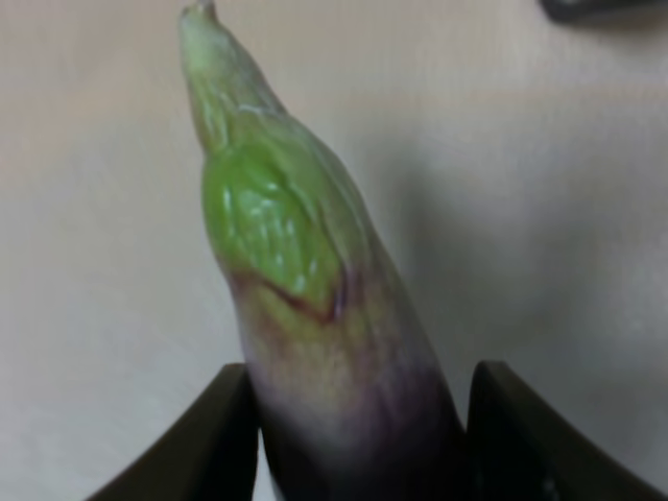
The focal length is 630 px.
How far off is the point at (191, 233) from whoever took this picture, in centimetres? 17 centimetres
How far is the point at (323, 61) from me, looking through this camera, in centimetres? 16 centimetres
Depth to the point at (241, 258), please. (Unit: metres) 0.10 metres
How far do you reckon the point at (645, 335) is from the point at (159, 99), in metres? 0.15 metres
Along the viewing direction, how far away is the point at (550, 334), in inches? 7 inches
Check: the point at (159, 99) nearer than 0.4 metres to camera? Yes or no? Yes
